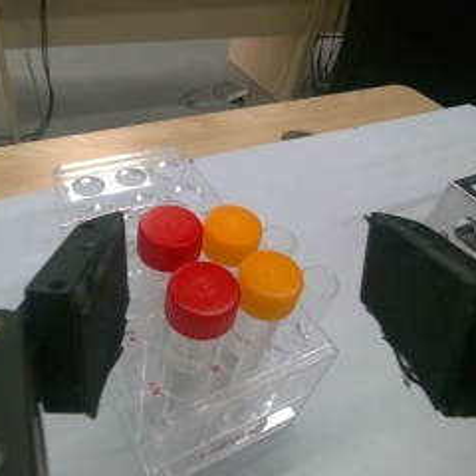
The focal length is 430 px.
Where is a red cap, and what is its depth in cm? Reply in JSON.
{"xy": [203, 290], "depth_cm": 11.9}
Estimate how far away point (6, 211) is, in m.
0.313
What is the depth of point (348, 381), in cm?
24.6
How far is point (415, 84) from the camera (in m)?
1.236
